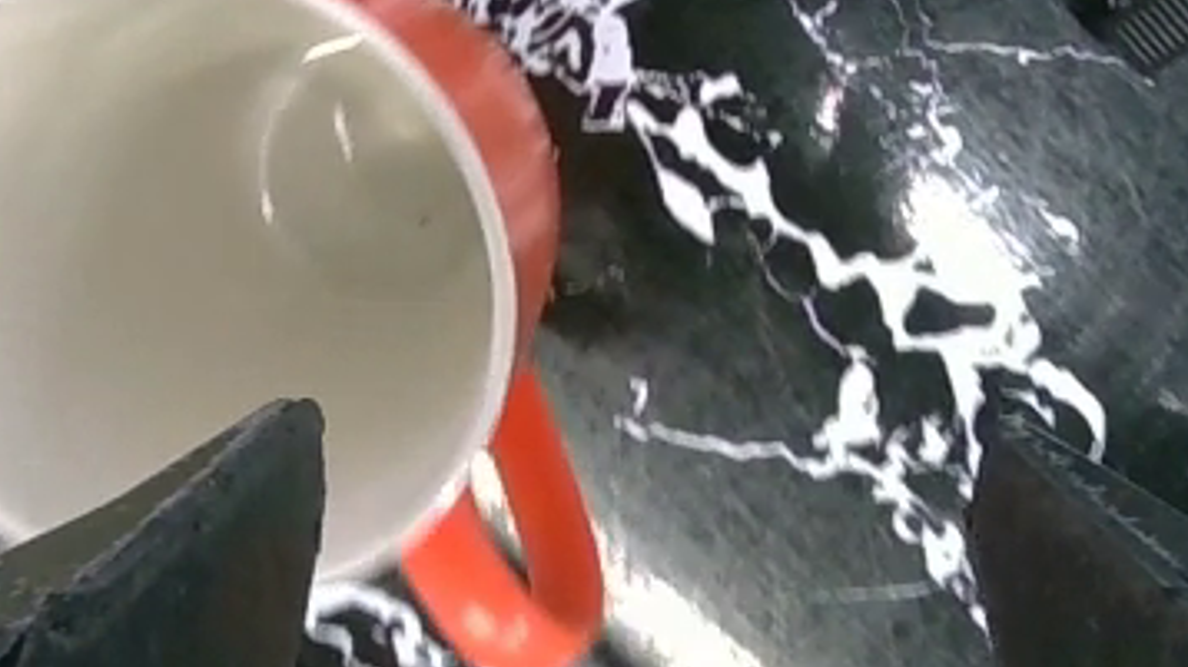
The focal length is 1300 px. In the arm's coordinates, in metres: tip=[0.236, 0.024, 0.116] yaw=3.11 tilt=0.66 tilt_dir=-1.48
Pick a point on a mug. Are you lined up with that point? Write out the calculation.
Mug: pixel (187, 260)
Spot straight below the gripper: (698, 263)
Gap right in the picture ≈ -0.083 m
Gap up in the picture ≈ 0.009 m
Picture right, in the arm's axes = (cos(yaw), sin(yaw)) = (cos(3.11), sin(3.11)) = (-1.000, 0.032)
Picture up, in the arm's axes = (-sin(yaw), cos(yaw)) = (-0.032, -1.000)
Move = gap right × picture right + gap up × picture up = -0.083 × (-1.000, 0.032) + 0.009 × (-0.032, -1.000) = (0.083, -0.012) m
New position = tip + move = (0.236, 0.024) + (0.083, -0.012) = (0.319, 0.012) m
Length of the move = √(0.083² + (-0.012)²) = 0.084 m
Lined up (within 0.02 m)? 0.084 ≥ 0.02, so no
